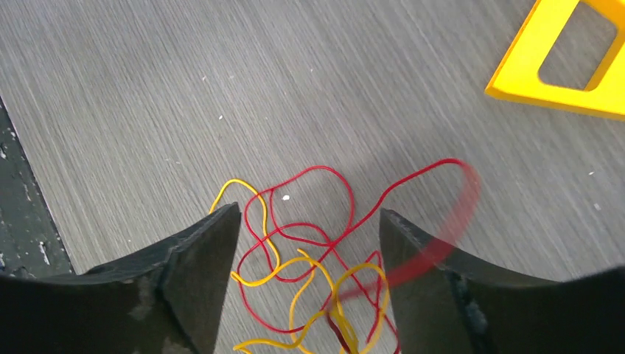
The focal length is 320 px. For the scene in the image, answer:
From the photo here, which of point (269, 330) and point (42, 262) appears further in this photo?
point (42, 262)

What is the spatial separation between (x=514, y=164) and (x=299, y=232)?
0.155 metres

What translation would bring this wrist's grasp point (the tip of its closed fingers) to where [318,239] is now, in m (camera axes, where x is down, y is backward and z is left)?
(0.028, -0.083, -0.006)

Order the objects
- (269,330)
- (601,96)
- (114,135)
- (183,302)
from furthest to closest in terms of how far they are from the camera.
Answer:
(114,135) > (269,330) > (601,96) > (183,302)

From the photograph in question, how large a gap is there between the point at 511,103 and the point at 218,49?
0.715 ft

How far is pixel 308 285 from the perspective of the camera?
233 mm

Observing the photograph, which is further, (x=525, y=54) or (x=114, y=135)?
(x=114, y=135)

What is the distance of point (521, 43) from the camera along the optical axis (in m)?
0.200

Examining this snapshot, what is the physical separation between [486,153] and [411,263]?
0.149 m

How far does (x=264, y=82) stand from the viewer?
0.794ft

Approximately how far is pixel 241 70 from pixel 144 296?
20.8cm

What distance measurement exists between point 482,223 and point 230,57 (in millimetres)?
221

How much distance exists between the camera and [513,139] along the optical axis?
0.701ft

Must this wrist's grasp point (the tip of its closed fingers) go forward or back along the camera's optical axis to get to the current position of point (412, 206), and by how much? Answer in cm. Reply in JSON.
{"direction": "forward", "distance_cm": 7.3}

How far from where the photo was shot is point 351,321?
22.8cm

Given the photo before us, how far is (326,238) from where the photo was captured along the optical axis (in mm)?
232

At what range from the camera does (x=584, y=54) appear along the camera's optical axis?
0.208 m

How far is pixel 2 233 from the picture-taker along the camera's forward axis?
276 millimetres

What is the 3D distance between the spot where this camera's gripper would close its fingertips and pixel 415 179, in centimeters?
10.5

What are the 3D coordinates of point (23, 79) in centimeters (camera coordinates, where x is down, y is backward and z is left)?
(-8.7, -27.8, 25.5)

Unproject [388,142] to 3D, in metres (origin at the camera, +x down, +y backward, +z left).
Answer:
(-0.025, -0.227, -0.053)

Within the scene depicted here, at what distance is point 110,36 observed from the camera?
0.265 metres

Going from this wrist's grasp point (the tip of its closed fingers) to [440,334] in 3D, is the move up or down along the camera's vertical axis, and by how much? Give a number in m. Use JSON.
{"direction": "down", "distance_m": 0.023}

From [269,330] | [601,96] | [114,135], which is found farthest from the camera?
[114,135]

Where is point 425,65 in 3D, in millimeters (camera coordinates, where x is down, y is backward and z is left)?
(-80, -224, -78)

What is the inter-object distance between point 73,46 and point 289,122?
0.203m
